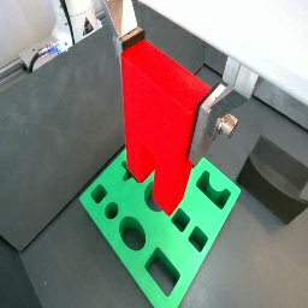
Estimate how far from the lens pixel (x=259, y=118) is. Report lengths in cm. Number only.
53.3
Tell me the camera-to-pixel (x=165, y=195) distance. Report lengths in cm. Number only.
17.8
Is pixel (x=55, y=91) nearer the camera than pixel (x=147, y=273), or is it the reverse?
pixel (x=147, y=273)
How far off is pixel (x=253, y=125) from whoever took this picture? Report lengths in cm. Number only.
52.1
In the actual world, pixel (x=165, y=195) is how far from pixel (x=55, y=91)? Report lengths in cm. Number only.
33.1
